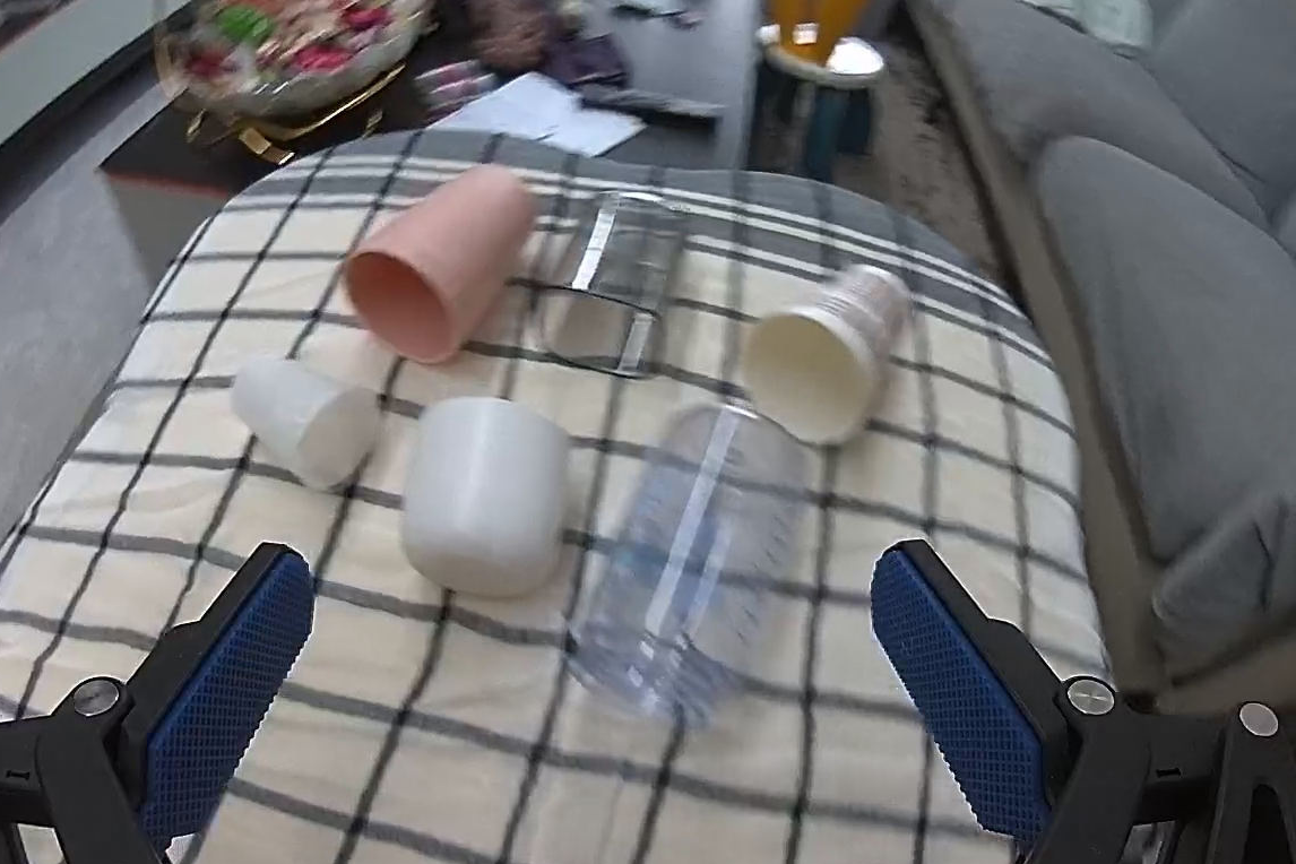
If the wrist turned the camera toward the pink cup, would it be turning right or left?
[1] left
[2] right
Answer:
1
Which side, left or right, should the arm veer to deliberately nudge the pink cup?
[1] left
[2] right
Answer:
1
